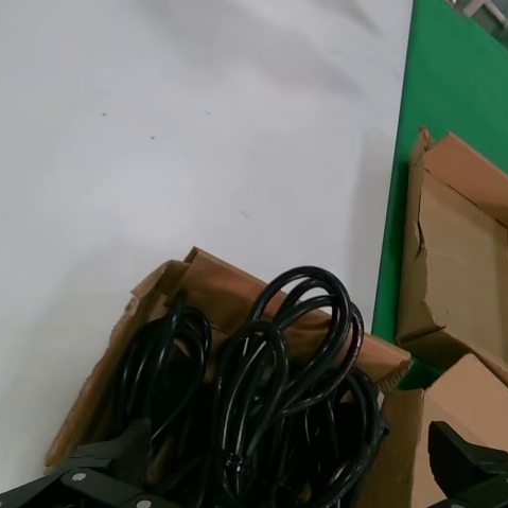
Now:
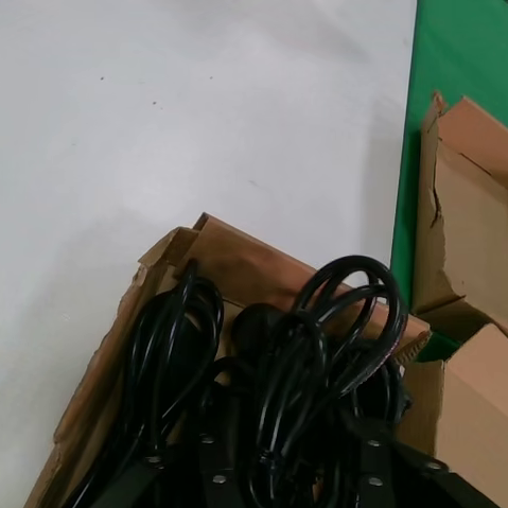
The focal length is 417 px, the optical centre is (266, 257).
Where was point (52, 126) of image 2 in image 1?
[55, 159]
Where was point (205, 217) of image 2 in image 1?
[195, 251]
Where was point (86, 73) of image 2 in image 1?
[89, 109]
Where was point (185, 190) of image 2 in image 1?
[179, 220]
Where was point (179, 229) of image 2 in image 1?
[171, 262]
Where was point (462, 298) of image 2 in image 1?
[443, 329]
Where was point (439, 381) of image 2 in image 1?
[419, 409]
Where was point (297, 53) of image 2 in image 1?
[291, 88]
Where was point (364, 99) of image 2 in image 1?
[355, 132]
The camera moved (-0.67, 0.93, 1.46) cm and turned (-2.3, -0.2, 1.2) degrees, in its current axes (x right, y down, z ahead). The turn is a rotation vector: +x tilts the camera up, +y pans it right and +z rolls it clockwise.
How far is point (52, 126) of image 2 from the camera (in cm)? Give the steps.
Match in image 1: (55, 159)
Lens distortion: small
With the camera's turn undone = (55, 159) rotated by (2.3, 0.2, -1.2) degrees = (53, 146)
Disparity in y = 146 - 126 = 20 px
Pixels from centre = 146 - 257 = -111 px
Depth = (focal length · move down - pixels from centre · move ahead) / disparity = (417 · 0.93 - (-111) · 1.46) / 20 = (387.81 - (-162.06)) / 20 = 549.87 / 20 = 27.5 cm
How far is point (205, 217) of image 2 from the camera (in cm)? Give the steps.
Match in image 1: (195, 251)
Lens distortion: small
With the camera's turn undone = (195, 251) rotated by (2.3, 0.2, -1.2) degrees = (196, 236)
Disparity in y = 236 - 217 = 19 px
Pixels from centre = 236 - 257 = -21 px
Depth = (focal length · move down - pixels from centre · move ahead) / disparity = (417 · 0.93 - (-21) · 1.46) / 19 = (387.81 - (-30.66)) / 19 = 418.47 / 19 = 22.0 cm
